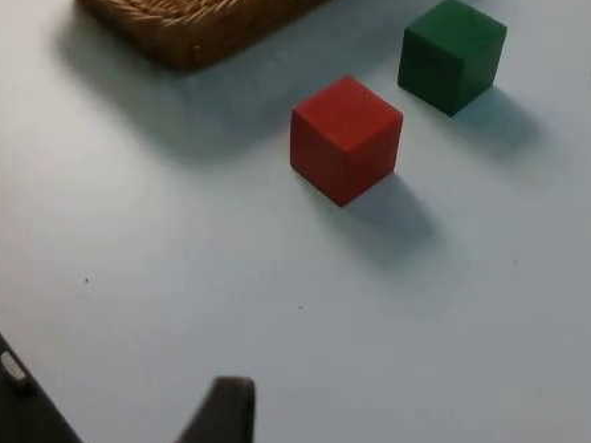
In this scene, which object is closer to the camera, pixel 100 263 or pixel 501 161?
pixel 100 263

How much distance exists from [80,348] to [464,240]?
23.1cm

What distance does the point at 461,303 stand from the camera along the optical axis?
45.9cm

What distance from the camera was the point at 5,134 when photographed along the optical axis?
53.4cm

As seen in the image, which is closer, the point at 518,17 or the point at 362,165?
the point at 362,165

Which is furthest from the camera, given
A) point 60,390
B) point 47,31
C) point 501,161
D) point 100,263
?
point 47,31

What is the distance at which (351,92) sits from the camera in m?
0.50

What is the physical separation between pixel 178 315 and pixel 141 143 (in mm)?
138

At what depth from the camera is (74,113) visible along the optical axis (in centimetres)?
54.8

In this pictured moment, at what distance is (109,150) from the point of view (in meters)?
0.53

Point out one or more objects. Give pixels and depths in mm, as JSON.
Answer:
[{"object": "basket", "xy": [171, 27], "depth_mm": 514}, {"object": "green cube", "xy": [452, 53], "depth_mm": 524}, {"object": "red cube", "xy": [346, 138], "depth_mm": 471}]

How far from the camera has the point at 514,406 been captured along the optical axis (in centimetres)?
41.9

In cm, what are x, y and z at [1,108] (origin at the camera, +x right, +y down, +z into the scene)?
(-19.9, -7.7, 54.9)

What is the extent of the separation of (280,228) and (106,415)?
5.93 inches

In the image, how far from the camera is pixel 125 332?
0.44 m

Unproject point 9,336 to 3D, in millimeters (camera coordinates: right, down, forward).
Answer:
(-154, 62, 437)

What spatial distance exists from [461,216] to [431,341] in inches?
3.70

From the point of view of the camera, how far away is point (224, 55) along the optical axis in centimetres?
58.9
